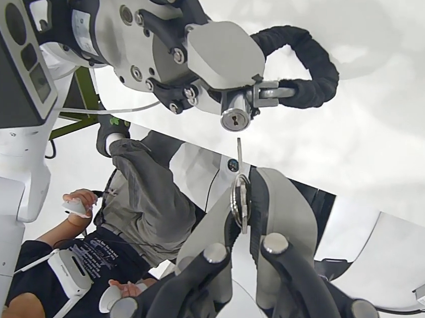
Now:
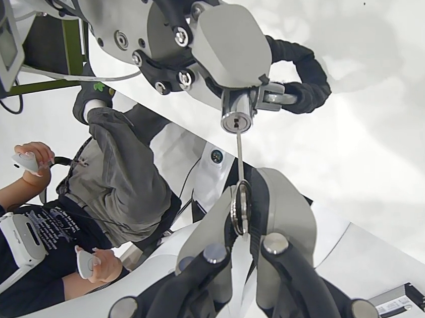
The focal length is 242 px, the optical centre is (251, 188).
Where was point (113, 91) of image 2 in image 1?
[128, 123]
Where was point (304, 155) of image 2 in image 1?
[312, 149]
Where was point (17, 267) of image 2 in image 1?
[67, 298]
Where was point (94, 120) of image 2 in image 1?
[115, 152]
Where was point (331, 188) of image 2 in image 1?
[346, 177]
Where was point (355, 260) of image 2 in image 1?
[395, 248]
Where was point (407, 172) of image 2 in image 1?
[422, 147]
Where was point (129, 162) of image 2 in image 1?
[152, 186]
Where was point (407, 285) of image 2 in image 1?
out of view
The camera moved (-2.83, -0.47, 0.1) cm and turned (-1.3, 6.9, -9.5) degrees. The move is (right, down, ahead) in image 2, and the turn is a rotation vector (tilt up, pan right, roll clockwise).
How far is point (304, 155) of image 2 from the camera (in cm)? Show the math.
Same point in image 1: (312, 149)
Lens distortion: small
Without the rotation = (312, 149) rotated by (1.3, -6.9, 9.5) degrees = (288, 152)
Shift in x = 288 - 304 = -16 px
Pixels from centre = 288 - 251 = 37 px
Depth = (focal length * move right - pixels from centre * move ahead) / shift = (242 * (-2.83) - 37 * 0.1) / (-16) = (-684.86 - 3.7) / (-16) = -688.56 / (-16) = 43.0 cm
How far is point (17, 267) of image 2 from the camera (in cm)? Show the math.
Same point in image 1: (67, 298)
Lens distortion: too large to triangulate
Depth ~ 62.4 cm
